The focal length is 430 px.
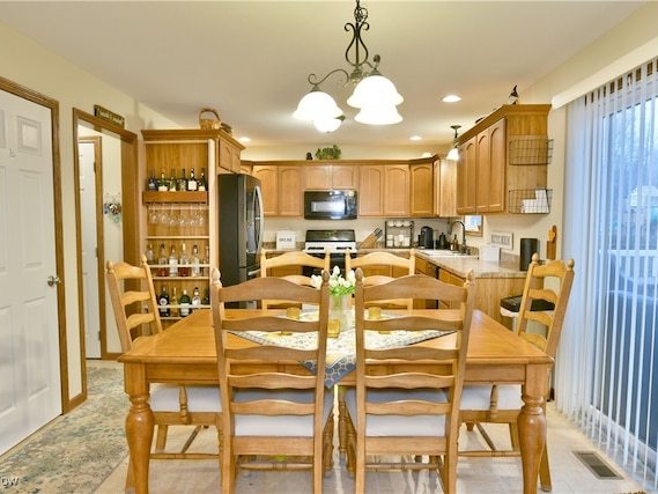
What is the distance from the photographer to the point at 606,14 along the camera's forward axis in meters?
2.24

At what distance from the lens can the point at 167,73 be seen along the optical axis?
10.2 ft

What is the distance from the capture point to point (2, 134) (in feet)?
7.65

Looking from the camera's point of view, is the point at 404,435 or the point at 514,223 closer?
the point at 404,435

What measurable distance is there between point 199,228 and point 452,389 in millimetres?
3157

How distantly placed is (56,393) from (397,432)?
2.36 m

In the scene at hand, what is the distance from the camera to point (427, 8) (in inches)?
85.4

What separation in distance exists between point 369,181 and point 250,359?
463cm

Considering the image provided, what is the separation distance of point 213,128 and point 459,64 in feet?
7.36

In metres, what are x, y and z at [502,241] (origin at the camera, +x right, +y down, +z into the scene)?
(1.65, -0.05, 4.11)

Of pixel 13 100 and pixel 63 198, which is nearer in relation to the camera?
pixel 13 100

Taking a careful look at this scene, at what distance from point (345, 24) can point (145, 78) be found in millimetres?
1720

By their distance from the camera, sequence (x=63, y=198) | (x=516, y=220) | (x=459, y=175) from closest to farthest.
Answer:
(x=63, y=198) → (x=516, y=220) → (x=459, y=175)

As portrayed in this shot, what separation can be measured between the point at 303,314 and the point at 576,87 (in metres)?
2.20

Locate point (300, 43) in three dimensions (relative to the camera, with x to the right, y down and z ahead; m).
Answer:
(-0.17, -1.22, 2.58)

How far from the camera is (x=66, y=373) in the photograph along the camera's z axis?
2.86m

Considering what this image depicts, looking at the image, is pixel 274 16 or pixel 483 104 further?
pixel 483 104

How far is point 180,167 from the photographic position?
409cm

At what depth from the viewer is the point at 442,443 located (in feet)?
5.34

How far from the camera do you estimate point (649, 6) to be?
2.12 meters

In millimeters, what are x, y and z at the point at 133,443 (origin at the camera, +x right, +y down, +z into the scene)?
(-789, 794, 1729)

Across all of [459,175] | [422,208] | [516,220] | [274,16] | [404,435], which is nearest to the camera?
[404,435]

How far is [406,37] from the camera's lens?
8.22ft
